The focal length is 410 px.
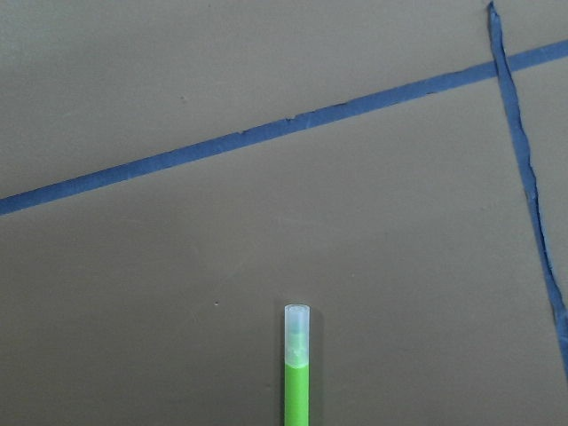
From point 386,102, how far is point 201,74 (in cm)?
11.6

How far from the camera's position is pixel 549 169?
0.261m

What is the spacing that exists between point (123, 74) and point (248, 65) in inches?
3.04

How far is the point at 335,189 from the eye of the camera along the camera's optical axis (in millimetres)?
261

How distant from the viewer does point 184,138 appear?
25.9cm

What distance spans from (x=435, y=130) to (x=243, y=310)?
0.546ft

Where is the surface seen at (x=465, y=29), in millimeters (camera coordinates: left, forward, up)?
(-112, 254, 115)

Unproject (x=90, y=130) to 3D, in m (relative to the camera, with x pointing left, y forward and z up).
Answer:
(0.122, 0.259, 0.053)

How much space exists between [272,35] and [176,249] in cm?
14.7

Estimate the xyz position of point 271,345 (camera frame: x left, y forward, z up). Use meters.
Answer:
(0.009, 0.268, -0.085)

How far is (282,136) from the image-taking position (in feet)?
0.847

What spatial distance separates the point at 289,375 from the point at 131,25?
0.240 meters

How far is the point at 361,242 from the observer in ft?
0.862

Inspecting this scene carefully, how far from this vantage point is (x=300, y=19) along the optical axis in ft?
0.831

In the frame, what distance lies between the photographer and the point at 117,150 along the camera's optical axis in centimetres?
26.0

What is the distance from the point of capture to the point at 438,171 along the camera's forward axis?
0.260 m

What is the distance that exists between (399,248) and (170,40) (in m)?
0.193

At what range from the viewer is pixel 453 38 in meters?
0.254
